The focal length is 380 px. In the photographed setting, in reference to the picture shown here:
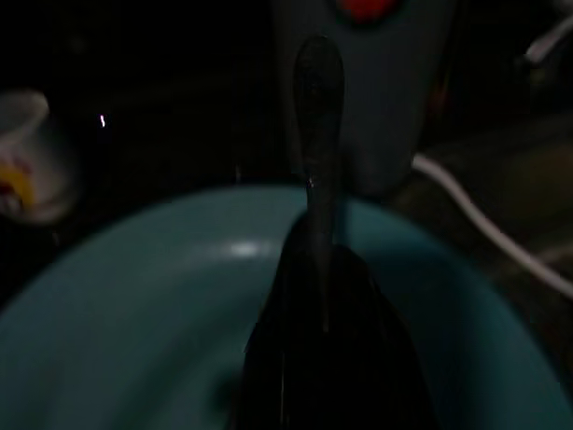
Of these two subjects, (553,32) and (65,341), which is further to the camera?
(553,32)

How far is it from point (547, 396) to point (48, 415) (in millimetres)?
175

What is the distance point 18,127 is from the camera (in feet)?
0.980

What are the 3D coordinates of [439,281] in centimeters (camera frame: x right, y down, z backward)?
(6.2, 2.7, -15.2)

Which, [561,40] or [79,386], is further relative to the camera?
[561,40]

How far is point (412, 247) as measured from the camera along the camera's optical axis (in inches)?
6.40

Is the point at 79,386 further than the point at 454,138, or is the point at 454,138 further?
the point at 454,138

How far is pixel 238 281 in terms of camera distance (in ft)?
0.576

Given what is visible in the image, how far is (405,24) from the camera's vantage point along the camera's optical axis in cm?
20.9

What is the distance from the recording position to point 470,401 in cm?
12.5

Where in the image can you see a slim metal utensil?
(316, 96)

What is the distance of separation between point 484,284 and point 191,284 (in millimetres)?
125

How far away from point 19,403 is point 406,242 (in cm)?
16.6

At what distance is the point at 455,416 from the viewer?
0.413 ft

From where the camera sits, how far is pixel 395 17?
0.205m

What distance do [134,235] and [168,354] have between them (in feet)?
0.195

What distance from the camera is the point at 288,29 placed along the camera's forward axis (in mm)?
228

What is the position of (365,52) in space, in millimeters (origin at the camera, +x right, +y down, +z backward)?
(46, -94, -219)
